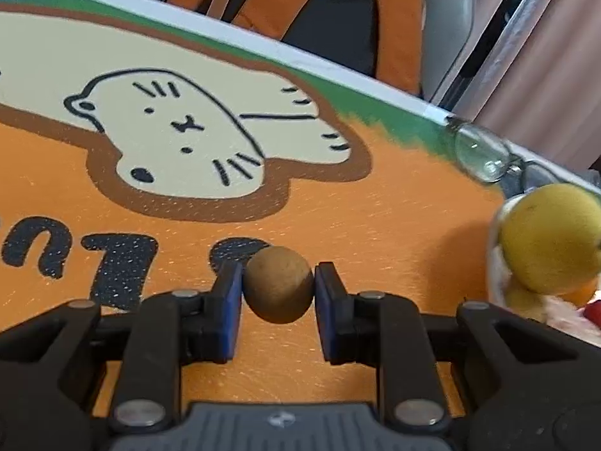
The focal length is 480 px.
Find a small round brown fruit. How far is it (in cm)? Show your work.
Pixel: (278, 277)
Edges: (278, 246), (278, 323)
Apparent size = 323 - 246 = 77 px
True size ≈ 2.3 cm
Depth = focal length · true size / apparent size = 480 · 2.3 / 77 = 14.3 cm
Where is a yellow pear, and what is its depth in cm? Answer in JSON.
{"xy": [556, 237], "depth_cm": 20.5}
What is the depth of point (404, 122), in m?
0.389
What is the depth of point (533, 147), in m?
1.732
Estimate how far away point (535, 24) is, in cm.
139.3
